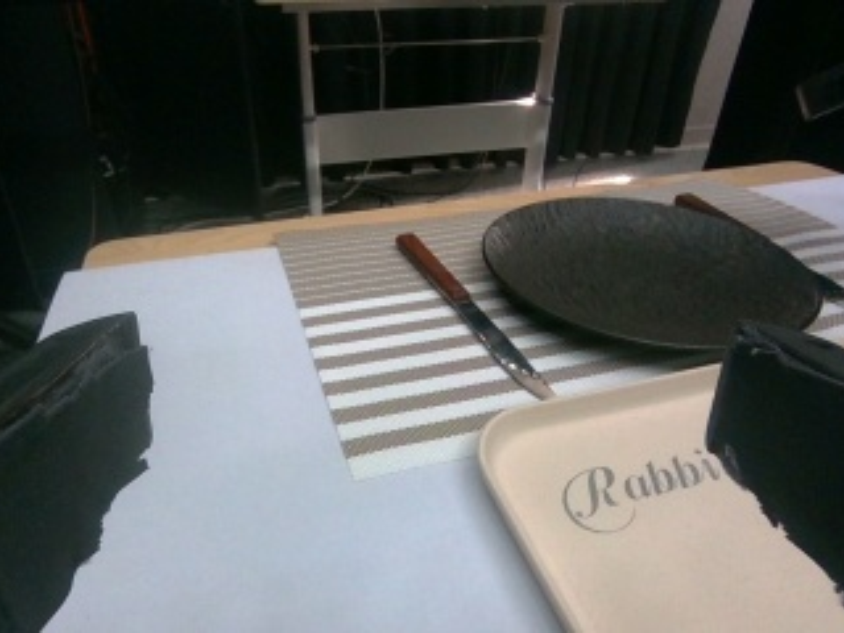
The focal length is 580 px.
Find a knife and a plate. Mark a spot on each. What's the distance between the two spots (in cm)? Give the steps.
Knife: at (468, 309), depth ≈ 36.3 cm
Plate: at (647, 270), depth ≈ 39.6 cm
Difference across the image ≈ 13.3 cm
Depth difference = 39.6 - 36.3 = 3.3 cm
Straight-line distance = √(difference across the image² + depth difference²) = √(13.3² + 3.3²) = 13.7 cm
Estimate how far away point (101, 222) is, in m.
1.431
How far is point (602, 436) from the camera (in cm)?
27.2
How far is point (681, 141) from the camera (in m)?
2.614
